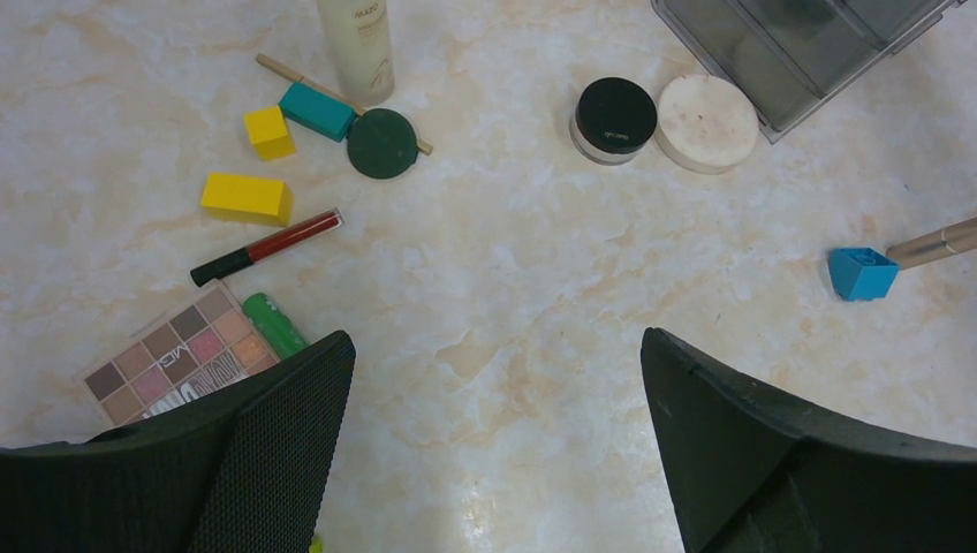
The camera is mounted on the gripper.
**Question:** Suppose a fan blew on the teal block at (316, 111) from the side that faces away from the centre of the picture. Which way would it get pushed, right or left?
**Answer:** Right.

**Question:** For someone standing in front of the camera and facing it, is the teal block at (316, 111) to their right or left?
**Answer:** Right.

